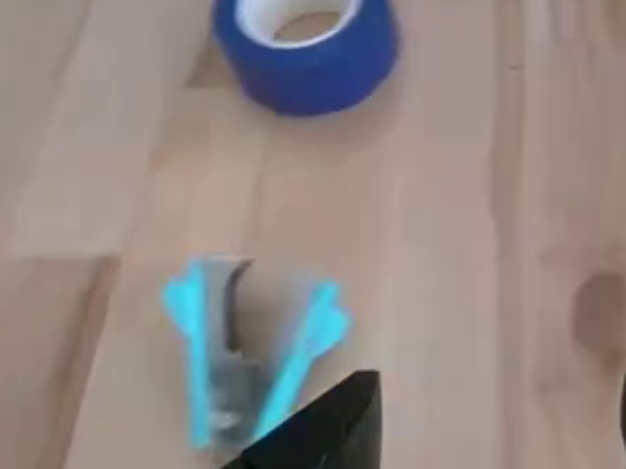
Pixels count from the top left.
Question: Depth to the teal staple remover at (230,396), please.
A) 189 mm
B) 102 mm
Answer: A

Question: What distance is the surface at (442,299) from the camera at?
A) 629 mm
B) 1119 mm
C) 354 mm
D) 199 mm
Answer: D

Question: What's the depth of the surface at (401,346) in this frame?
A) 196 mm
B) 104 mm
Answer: A

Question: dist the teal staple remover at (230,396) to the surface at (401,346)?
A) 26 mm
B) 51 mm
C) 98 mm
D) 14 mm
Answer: B

